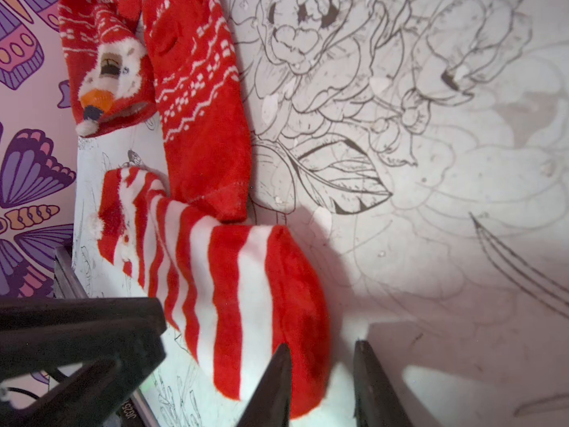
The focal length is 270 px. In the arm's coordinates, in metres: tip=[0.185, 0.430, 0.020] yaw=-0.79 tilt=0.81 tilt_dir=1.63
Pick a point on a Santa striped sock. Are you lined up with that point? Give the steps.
Santa striped sock: pixel (233, 280)
Where the gripper would land if it went straight down: (341, 348)
Gap right in the picture ≈ -0.044 m
Gap up in the picture ≈ 0.021 m
Picture right, in the arm's axes = (cos(yaw), sin(yaw)) = (cos(-0.79), sin(-0.79)) = (0.704, -0.710)
Picture up, in the arm's axes = (-sin(yaw), cos(yaw)) = (0.710, 0.704)
Move = gap right × picture right + gap up × picture up = -0.044 × (0.704, -0.710) + 0.021 × (0.710, 0.704) = (-0.016, 0.046) m
Target = tip + move = (0.185, 0.430) + (-0.016, 0.046) = (0.169, 0.476) m
Distance to move = √((-0.016)² + 0.046²) = 0.049 m
Lined up (within 0.02 m)? 0.049 ≥ 0.02, so no
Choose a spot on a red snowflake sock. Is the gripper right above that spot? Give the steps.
Red snowflake sock: pixel (190, 48)
Where the gripper would land if it went straight down: (341, 348)
Gap right in the picture ≈ -0.100 m
Gap up in the picture ≈ 0.139 m
Picture right, in the arm's axes = (cos(yaw), sin(yaw)) = (cos(-0.79), sin(-0.79)) = (0.704, -0.710)
Picture up, in the arm's axes = (-sin(yaw), cos(yaw)) = (0.710, 0.704)
Move = gap right × picture right + gap up × picture up = -0.100 × (0.704, -0.710) + 0.139 × (0.710, 0.704) = (0.028, 0.169) m
Target = tip + move = (0.185, 0.430) + (0.028, 0.169) = (0.213, 0.599) m
Distance to move = √(0.028² + 0.169²) = 0.171 m
Lined up (within 0.02 m)? 0.171 ≥ 0.02, so no
